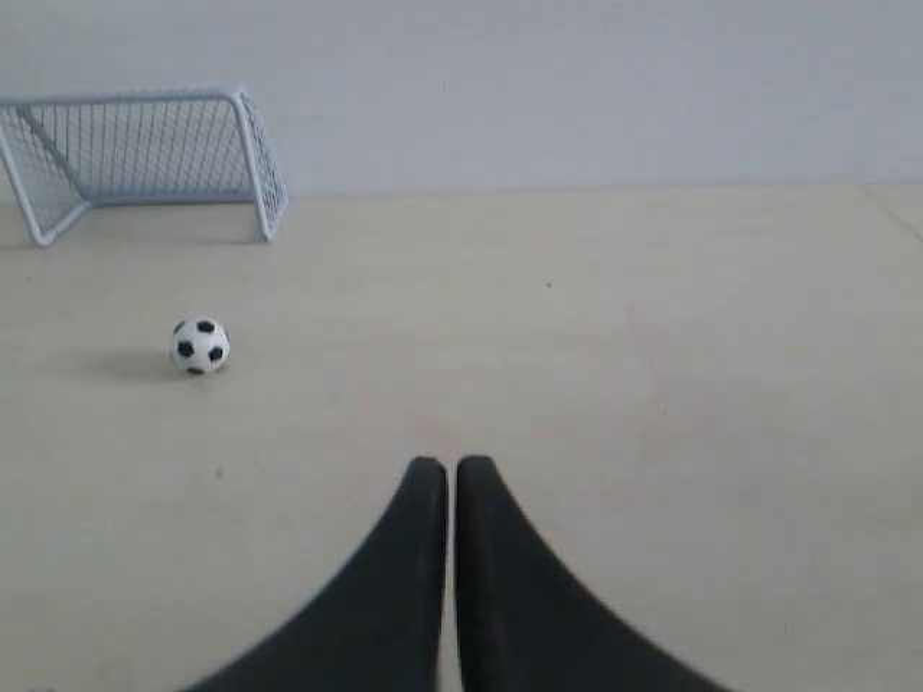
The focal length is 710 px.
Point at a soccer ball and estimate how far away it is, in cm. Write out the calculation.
Location: (199, 343)
Edges: (199, 316), (199, 374)
Size in pixels = 374 - 316 = 58 px
True size ~ 3.6 cm
Distance from the camera = focal length * true size / size in pixels = 710 * 3.6 / 58 = 44.1 cm
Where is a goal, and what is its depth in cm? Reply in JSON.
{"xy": [143, 152], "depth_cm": 64.8}
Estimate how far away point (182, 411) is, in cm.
42.8
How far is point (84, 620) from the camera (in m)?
0.314
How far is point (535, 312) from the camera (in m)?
0.503
